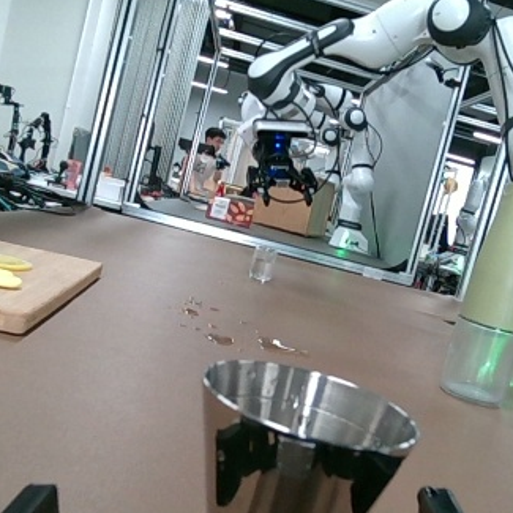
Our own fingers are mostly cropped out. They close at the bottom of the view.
fingertip move to the metal jigger near (303, 449) (L/R, U/D, F/B) (inches; positive means right and up and forward)	[0.6, 1.0, -1.0]
